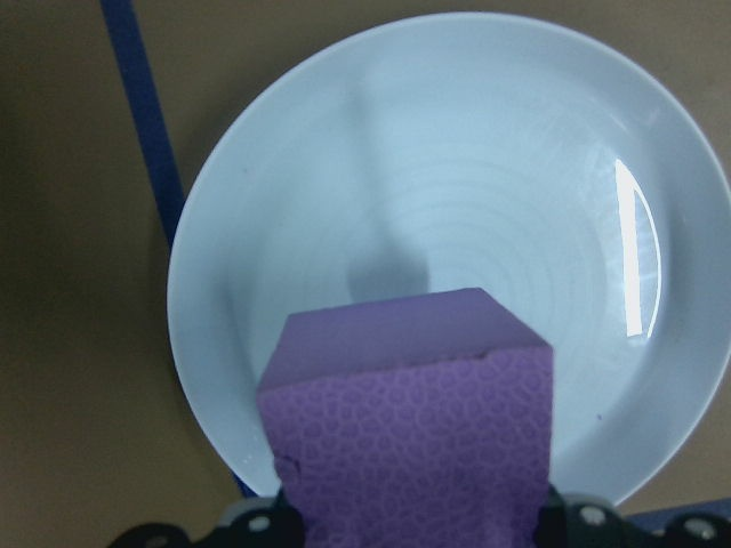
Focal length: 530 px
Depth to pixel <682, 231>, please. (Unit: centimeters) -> The depth is 19.6cm.
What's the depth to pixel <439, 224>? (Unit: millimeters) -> I'd estimate 194mm.
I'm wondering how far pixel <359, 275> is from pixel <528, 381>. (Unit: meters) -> Around 0.092m.
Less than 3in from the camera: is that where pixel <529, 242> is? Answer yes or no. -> No.
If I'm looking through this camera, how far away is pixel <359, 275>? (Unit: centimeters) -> 19.8cm.
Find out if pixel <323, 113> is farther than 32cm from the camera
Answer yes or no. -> No.
